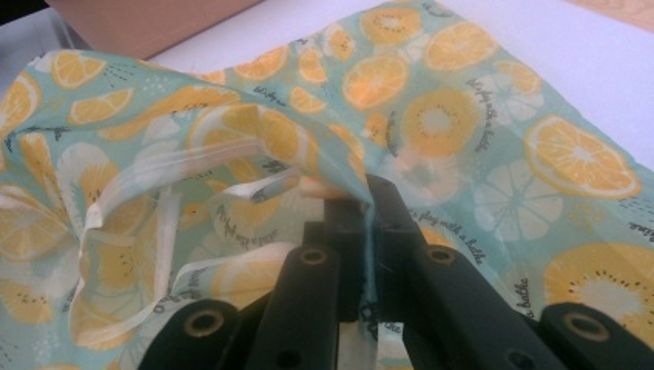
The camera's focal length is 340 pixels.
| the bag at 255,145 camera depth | 10.9 cm |
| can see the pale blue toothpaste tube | no |
